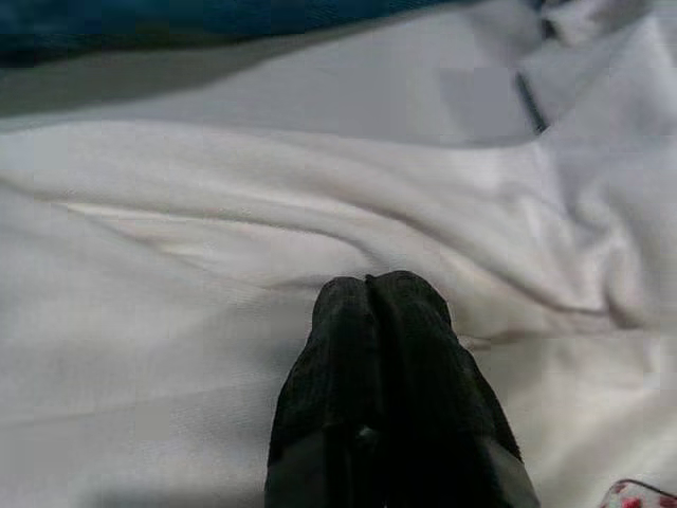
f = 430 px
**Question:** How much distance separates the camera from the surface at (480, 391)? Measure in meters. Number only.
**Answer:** 0.065

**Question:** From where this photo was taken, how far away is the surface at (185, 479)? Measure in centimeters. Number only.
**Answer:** 8.2

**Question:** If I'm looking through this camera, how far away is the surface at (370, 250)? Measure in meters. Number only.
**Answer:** 0.110

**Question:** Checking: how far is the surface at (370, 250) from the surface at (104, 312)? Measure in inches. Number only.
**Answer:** 2.5

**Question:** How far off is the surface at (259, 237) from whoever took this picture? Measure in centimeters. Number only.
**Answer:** 10.9

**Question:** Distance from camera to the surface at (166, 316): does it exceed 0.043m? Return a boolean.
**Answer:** true

